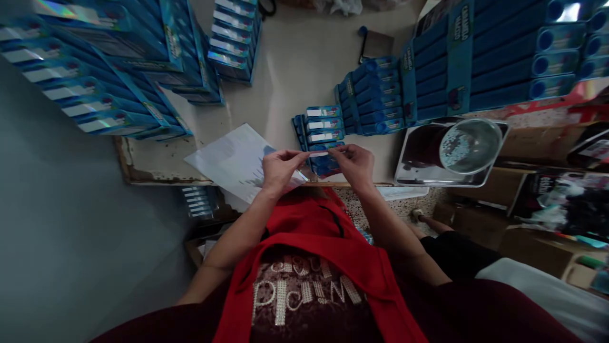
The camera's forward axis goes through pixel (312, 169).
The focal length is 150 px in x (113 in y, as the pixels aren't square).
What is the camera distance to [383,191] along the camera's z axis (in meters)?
1.32

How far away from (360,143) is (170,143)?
0.69m

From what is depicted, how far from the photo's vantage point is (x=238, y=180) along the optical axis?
1.725ft

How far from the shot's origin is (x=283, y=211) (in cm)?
54.9

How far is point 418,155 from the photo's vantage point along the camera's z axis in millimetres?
678

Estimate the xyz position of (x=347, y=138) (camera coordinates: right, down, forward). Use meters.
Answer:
(0.161, -0.186, 0.683)

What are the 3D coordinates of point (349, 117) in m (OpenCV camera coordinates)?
(0.118, -0.220, 0.478)

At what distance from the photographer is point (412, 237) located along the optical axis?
29.8cm

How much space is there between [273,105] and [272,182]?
0.37 m

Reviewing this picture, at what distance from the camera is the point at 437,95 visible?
294 millimetres

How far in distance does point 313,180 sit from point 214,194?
59.6 cm

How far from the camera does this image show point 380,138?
2.051 feet

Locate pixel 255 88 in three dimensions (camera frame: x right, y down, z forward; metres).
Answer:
(-0.176, -0.336, 0.463)

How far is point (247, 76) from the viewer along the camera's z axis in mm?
402

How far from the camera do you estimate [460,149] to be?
69.0 cm
